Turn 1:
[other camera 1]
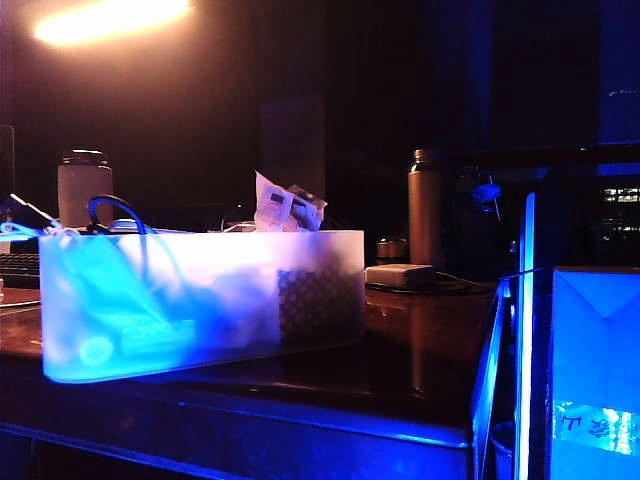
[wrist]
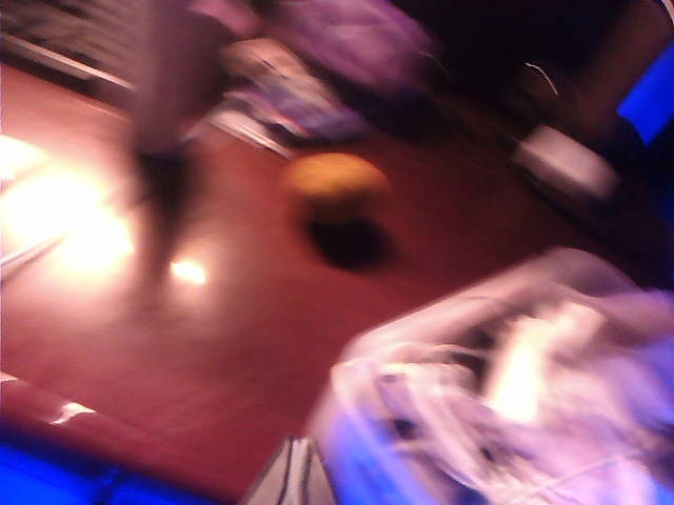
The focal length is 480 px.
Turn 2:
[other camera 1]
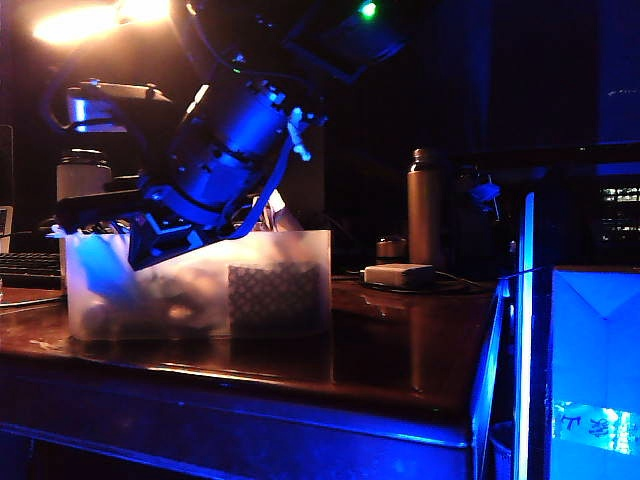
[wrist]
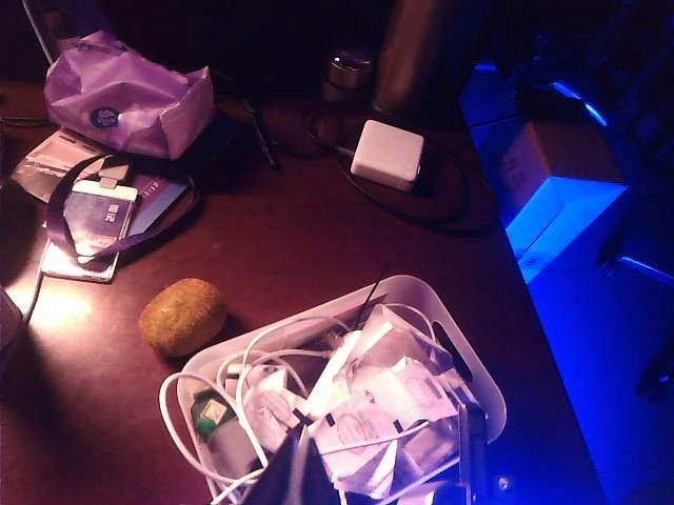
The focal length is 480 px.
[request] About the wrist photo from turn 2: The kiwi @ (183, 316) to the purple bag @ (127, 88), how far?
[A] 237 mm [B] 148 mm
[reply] [A]
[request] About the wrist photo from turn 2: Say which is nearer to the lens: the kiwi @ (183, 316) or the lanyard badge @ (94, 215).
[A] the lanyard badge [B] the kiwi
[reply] [B]
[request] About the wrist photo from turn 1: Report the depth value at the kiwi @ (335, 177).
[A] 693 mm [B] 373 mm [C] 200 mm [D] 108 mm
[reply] [B]
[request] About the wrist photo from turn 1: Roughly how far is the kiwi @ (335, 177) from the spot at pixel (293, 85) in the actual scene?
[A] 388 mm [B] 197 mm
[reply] [B]
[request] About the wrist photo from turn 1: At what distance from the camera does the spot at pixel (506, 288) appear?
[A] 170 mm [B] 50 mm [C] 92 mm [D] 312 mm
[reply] [D]
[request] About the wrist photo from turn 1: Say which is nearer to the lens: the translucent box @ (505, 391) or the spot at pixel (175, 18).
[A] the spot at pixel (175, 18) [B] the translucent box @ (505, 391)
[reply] [B]
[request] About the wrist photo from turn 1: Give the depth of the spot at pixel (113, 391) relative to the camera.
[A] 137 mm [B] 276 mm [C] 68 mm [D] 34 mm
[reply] [B]
